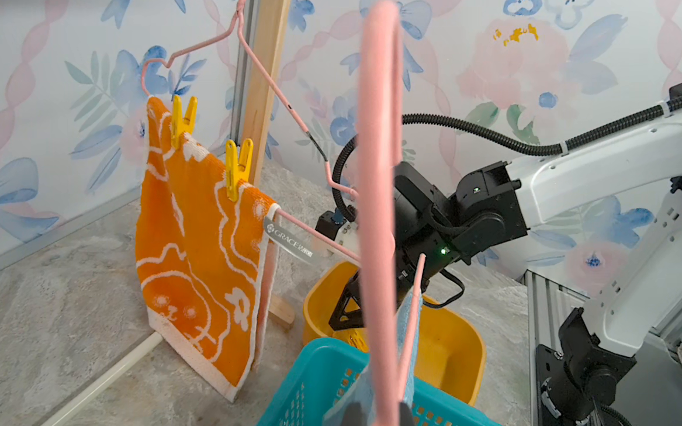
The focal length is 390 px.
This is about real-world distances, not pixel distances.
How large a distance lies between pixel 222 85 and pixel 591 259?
0.844 meters

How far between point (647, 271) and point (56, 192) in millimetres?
785

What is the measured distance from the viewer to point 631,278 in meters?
0.438

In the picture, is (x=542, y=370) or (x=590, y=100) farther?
(x=590, y=100)

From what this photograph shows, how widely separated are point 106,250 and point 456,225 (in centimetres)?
49.4

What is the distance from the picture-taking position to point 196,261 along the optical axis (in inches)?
18.43

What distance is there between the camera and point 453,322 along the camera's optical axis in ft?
1.911

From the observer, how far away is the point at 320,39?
0.799m

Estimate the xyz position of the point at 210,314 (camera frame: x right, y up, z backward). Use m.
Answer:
(-0.150, -0.110, -0.482)

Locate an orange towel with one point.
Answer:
[195, 251]

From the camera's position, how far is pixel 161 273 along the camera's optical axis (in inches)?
20.07

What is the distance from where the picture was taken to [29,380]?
1.461 feet

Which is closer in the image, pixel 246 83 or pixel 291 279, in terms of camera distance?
pixel 291 279

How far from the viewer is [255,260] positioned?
1.328 ft

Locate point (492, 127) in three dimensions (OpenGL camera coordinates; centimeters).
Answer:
(29.8, 15.7, -73.2)

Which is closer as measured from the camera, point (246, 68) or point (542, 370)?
point (542, 370)

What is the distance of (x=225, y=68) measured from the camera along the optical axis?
833 millimetres

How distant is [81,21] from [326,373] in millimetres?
519
